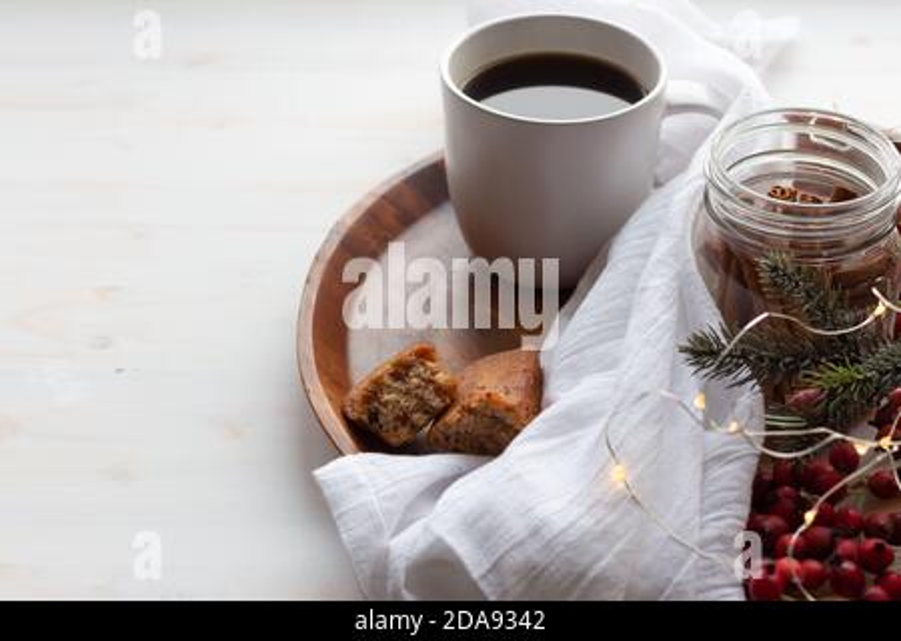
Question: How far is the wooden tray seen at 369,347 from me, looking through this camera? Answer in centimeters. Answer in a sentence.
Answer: The wooden tray seen at 369,347 sits 87.0 centimeters from the camera.

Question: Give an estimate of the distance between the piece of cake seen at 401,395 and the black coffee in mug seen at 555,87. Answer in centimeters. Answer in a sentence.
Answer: The distance separating the piece of cake seen at 401,395 and the black coffee in mug seen at 555,87 is roughly 16.2 centimeters.

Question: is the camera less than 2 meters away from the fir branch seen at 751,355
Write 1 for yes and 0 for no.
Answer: 1

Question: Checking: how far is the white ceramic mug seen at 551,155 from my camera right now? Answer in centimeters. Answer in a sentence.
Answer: Looking through the camera, the white ceramic mug seen at 551,155 is about 84.4 centimeters away.

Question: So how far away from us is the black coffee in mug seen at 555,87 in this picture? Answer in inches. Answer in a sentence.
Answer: The distance between the lens and the black coffee in mug seen at 555,87 is 35.2 inches.

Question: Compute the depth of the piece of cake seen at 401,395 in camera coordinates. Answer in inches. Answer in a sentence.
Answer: The estimated depth of the piece of cake seen at 401,395 from the camera is 32.0 inches.

